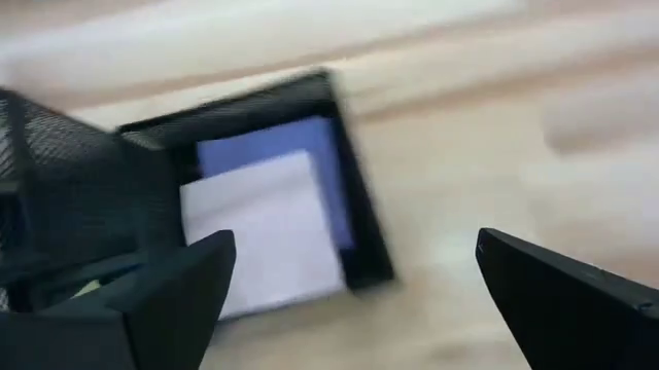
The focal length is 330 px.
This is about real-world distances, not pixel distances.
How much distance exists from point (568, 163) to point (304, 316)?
18.5 cm

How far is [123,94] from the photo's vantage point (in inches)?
8.23

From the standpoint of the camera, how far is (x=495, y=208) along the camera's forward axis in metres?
0.199

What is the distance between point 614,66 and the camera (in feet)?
0.693

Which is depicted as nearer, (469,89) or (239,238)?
(239,238)

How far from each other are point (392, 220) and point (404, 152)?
0.042 m

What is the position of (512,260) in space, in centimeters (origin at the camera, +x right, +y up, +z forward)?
(4.9, -2.0, 9.0)

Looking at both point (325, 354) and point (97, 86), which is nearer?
point (325, 354)

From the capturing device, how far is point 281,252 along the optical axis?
0.182 meters

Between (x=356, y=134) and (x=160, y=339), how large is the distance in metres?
0.161

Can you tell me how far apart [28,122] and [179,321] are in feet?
0.304

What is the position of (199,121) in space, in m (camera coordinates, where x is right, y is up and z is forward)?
(-0.070, 0.035, 0.175)

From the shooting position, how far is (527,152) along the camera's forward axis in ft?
0.669

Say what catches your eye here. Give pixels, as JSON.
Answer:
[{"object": "black mesh organizer", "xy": [355, 221]}]

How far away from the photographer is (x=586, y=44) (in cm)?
21.4

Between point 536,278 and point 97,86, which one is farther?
point 97,86

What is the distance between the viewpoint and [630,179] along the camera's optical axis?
201 mm

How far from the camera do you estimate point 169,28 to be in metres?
0.216
